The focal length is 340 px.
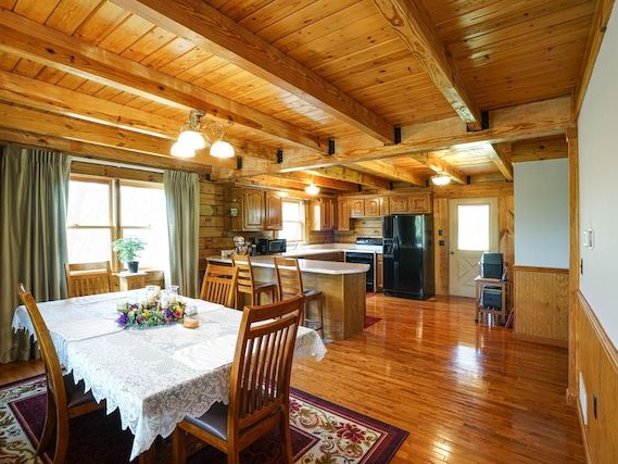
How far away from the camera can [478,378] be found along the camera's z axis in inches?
120

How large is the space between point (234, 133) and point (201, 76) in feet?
4.41

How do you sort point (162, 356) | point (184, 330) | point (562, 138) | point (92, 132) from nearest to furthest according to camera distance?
point (162, 356), point (184, 330), point (92, 132), point (562, 138)

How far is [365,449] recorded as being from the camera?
2064mm

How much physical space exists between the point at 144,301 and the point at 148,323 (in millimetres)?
267

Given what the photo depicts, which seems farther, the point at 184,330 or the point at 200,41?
the point at 184,330

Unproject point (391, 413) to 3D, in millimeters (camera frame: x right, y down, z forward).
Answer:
(593, 1310, 2460)

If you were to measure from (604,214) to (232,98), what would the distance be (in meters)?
2.39

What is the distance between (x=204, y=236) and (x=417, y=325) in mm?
3335

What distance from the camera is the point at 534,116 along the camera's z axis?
2.72m

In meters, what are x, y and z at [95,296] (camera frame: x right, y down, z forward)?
(-1.91, 0.57, 2.94)

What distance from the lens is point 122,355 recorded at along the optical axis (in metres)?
1.67

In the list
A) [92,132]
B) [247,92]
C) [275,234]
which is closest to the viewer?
[247,92]

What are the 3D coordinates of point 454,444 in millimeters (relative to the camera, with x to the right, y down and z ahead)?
(900, 1321, 2127)

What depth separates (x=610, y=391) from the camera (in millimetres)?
1359

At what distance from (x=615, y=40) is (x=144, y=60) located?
7.42ft

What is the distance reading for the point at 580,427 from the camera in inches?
90.4

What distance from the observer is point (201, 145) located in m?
2.31

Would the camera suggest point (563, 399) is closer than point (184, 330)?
No

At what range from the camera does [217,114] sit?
8.57 feet

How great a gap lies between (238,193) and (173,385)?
4.19m

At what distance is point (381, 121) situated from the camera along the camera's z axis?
303cm

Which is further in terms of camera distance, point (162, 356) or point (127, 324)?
point (127, 324)
